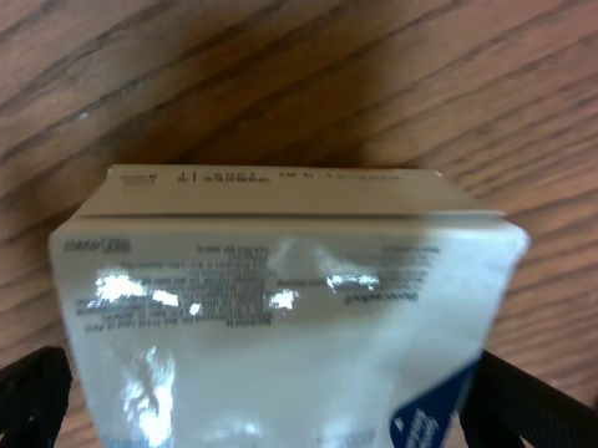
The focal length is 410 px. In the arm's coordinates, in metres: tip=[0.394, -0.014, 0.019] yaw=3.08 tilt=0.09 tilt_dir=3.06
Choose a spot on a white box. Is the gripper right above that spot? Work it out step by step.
White box: at (279, 291)
Going straight down, the gripper lands at: (254, 370)
Gap right in the picture ≈ 0.003 m
Gap up in the picture ≈ 0.029 m
Picture right, in the arm's axes = (cos(yaw), sin(yaw)) = (cos(3.08), sin(3.08)) = (-0.998, 0.062)
Picture up, in the arm's axes = (-sin(yaw), cos(yaw)) = (-0.062, -0.998)
Move = gap right × picture right + gap up × picture up = 0.003 × (-0.998, 0.062) + 0.029 × (-0.062, -0.998) = (-0.005, -0.029) m
Target = tip + move = (0.394, -0.014) + (-0.005, -0.029) = (0.389, -0.043) m
Distance to move = √((-0.005)² + (-0.029)²) = 0.029 m
Lined up (within 0.02 m)? 0.029 ≥ 0.02, so no
